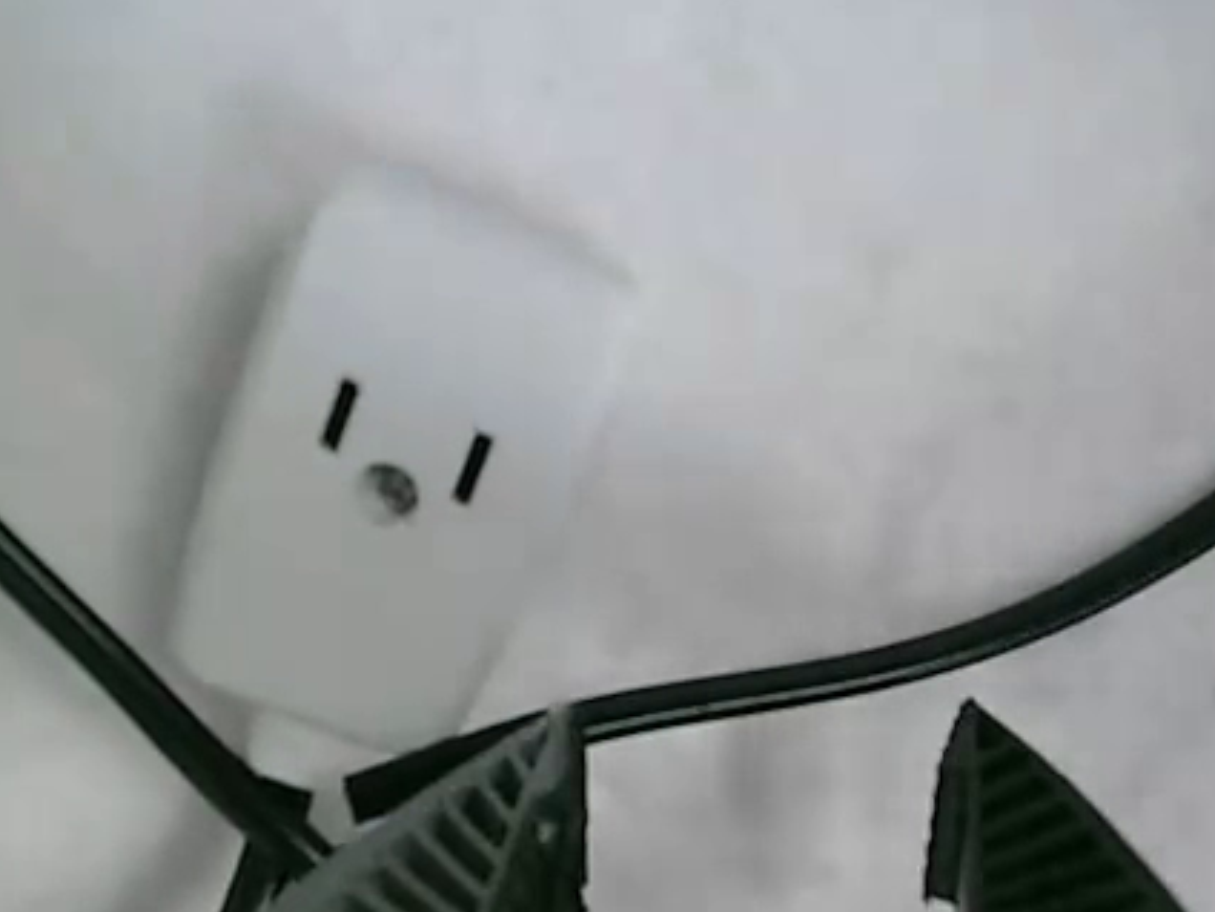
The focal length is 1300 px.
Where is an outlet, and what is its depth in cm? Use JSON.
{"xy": [428, 377], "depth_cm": 11.0}
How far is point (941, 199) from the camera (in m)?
0.121
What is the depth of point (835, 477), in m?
0.127
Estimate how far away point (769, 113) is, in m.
0.118
